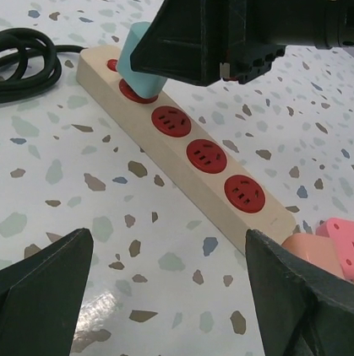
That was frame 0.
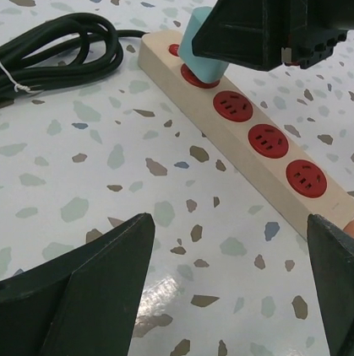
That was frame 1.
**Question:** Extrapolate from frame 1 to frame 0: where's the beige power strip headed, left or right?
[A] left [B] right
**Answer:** A

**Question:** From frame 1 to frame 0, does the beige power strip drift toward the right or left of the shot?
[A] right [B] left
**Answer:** B

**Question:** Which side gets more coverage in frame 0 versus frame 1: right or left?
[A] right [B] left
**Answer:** A

